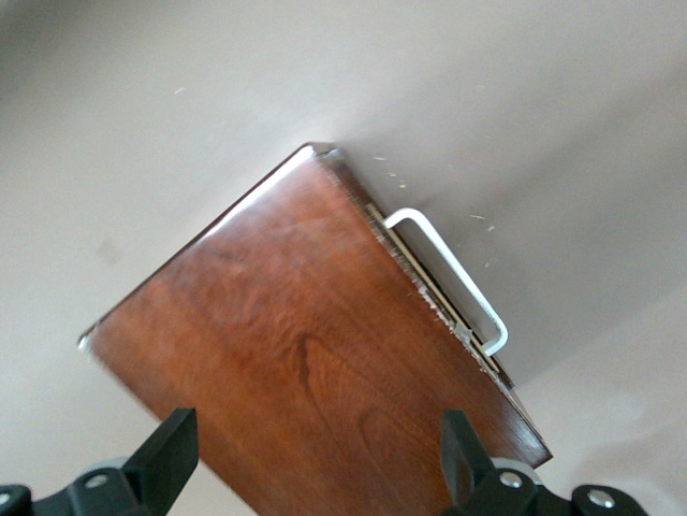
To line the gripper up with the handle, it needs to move 0.170m right.
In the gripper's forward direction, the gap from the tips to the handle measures 0.273m.
